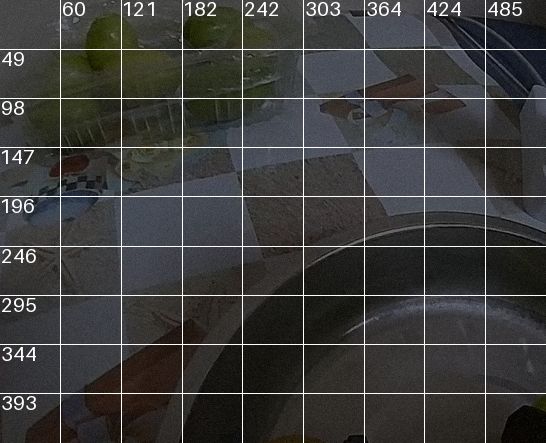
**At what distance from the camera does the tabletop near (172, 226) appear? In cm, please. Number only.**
22.0

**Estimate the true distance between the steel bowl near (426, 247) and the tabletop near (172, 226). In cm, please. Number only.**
12.1

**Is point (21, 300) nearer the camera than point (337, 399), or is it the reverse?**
point (337, 399)

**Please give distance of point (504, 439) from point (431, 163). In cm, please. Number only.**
17.4

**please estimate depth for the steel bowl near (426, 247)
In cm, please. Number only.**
17.8

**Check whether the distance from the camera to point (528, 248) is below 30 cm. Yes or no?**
yes

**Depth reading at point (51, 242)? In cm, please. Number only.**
21.6

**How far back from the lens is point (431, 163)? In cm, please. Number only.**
25.1

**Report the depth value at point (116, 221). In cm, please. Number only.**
22.3

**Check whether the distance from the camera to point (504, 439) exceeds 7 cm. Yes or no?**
yes

